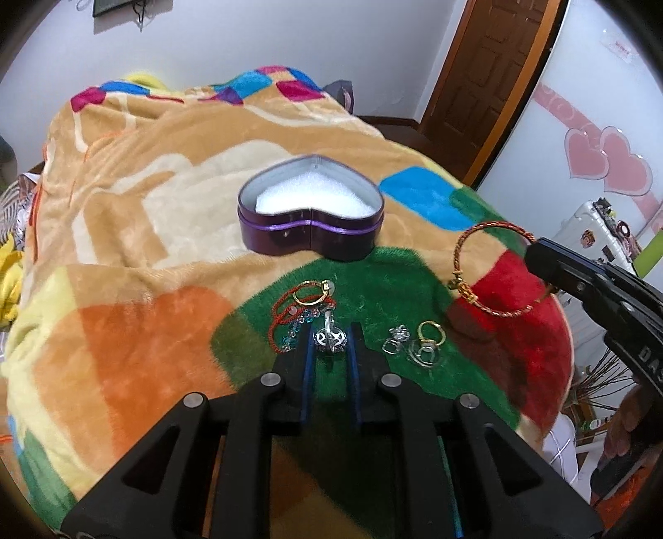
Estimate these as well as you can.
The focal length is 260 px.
Pick the farther one: the spot at pixel (523,335) or the spot at pixel (350,454). Reply in plain English.
The farther one is the spot at pixel (523,335).

Find the distance between the spot at pixel (137,138) and the camera. (in inches) Reply in plain English.
8.3 inches from the camera.

What's the distance to the spot at pixel (206,91) from the camera position in inches? Reply in plain English.
Estimated at 21.4 inches.

Give the depth of the spot at pixel (492,201) relative to the camera. (in inches) Reply in plain English.
Roughly 40.2 inches from the viewpoint.

What's the 3D distance the spot at pixel (274,87) to the spot at pixel (350,454) in inches? Reply in plain English.
About 29.0 inches.

distance from the spot at pixel (492,201) to the spot at pixel (523,335) in inches? Reply in plain English.
Around 44.4 inches.

Please compare the spot at pixel (533,275) and the spot at pixel (274,87) and say which is nearer to the camera. Reply in plain English.
The spot at pixel (533,275), I think.

